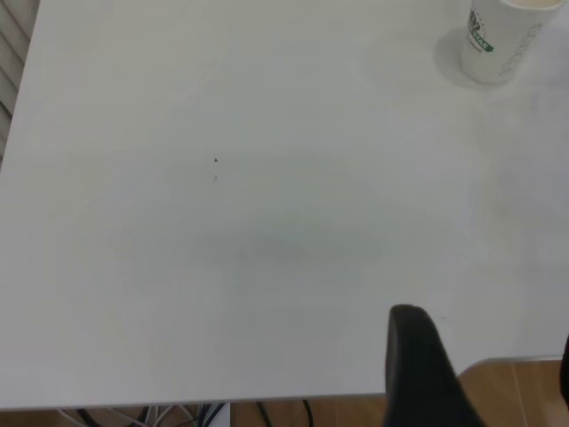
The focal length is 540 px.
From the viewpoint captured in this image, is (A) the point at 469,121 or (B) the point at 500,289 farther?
(A) the point at 469,121

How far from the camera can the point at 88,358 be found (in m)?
0.481

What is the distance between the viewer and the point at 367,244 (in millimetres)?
520

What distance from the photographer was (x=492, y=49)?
1.787ft

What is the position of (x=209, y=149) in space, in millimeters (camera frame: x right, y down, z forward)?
(-85, -74, 570)

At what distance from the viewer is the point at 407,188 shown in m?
0.545

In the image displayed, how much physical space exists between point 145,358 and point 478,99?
1.402 feet

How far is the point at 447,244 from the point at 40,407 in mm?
388

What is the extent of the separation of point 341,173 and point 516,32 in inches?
8.14

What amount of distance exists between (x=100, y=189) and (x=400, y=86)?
0.335m

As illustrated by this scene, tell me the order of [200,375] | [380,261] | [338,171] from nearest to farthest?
[200,375] → [380,261] → [338,171]

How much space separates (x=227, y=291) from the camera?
503 mm

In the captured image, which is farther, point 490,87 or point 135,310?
point 490,87

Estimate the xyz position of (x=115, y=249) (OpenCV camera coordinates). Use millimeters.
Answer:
(-168, 28, 524)

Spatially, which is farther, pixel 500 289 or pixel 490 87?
pixel 490 87

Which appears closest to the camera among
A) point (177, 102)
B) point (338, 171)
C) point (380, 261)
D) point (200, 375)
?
point (200, 375)

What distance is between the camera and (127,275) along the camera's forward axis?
51.3cm

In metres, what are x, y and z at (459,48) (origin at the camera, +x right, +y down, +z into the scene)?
(0.190, -0.193, 0.619)

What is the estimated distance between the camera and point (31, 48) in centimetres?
63.5

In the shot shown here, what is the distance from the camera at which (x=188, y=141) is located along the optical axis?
1.887 ft

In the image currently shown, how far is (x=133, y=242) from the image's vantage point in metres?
0.527

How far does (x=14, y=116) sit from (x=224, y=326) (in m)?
0.333
